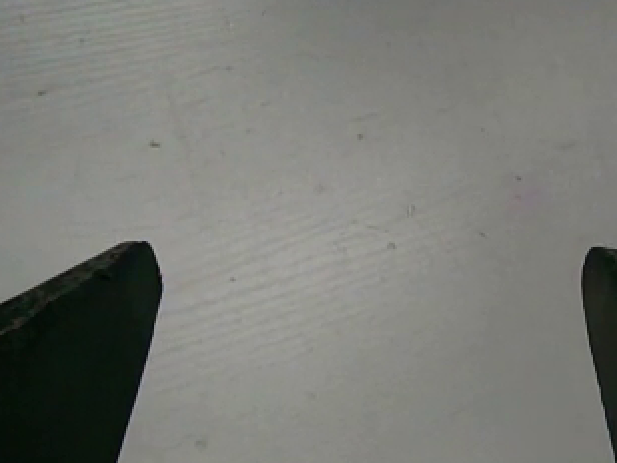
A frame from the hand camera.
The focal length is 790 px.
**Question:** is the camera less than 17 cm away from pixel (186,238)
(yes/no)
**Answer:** no

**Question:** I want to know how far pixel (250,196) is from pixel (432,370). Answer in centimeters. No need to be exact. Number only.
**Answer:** 13

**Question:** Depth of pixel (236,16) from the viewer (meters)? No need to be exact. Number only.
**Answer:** 0.35

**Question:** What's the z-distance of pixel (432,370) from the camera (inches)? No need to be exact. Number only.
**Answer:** 16

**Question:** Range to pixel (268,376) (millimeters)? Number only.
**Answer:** 376

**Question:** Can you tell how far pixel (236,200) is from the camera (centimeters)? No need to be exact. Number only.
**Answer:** 36

